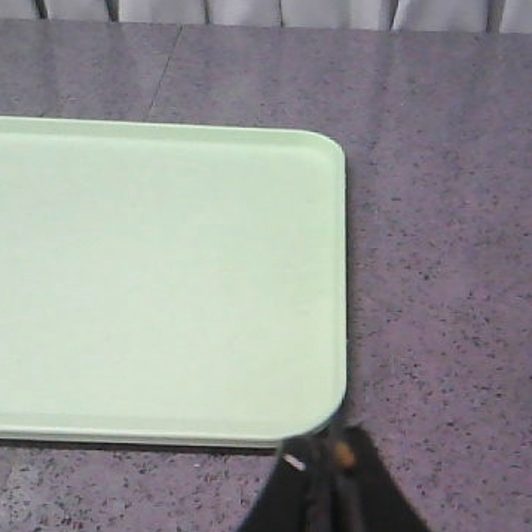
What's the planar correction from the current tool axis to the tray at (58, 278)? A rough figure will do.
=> 138 millimeters left, 58 millimeters down
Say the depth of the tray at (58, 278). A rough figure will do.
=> 385 millimeters
